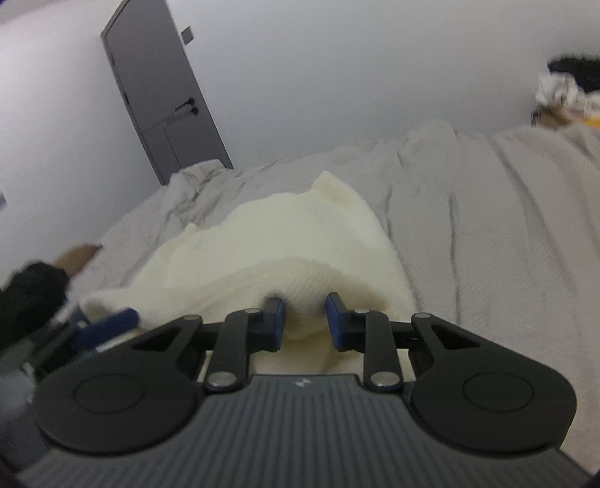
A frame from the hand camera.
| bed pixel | column 488, row 225 |
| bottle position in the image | not in the image |
